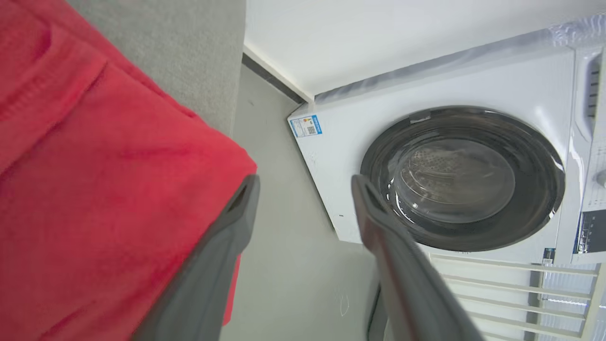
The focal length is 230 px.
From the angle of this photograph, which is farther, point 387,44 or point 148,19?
point 387,44

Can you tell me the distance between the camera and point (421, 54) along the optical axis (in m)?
0.571

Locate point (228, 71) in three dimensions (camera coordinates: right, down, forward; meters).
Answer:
(-0.070, -0.093, 0.225)

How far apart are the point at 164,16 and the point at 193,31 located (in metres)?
0.025

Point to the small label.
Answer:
(306, 126)

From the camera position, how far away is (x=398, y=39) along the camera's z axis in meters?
0.547

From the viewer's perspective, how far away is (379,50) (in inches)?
23.11

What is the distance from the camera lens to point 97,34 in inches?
4.90

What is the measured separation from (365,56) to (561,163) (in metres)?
0.474

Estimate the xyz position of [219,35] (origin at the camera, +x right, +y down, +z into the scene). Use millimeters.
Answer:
(-77, -124, 216)

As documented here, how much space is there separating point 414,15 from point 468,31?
13.1cm

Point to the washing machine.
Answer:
(331,166)

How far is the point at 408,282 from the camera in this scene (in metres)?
0.061

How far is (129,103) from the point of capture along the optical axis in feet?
0.440

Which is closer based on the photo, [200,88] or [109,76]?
[109,76]

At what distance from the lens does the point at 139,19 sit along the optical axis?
0.152 m

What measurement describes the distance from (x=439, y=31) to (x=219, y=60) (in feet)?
1.745

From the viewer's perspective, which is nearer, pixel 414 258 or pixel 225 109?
pixel 414 258

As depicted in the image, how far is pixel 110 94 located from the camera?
12.7 cm
